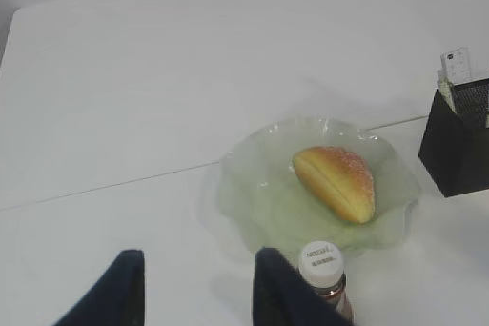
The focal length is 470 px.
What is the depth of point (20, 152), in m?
0.741
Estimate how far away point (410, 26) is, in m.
0.779
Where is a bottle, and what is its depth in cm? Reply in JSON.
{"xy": [320, 259], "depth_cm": 34.1}
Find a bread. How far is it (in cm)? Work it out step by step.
Location: (337, 176)
Opposite edges: (306, 148), (373, 208)
Size in pixels = √((373 − 306)² + (208 − 148)²) = 90 px
Real size ≈ 10.2 cm
Distance = focal length × real size / size in pixels = 470 × 10.2 / 90 = 53.3 cm
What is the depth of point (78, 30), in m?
0.964
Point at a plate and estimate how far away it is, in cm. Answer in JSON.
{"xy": [261, 193], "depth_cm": 58.8}
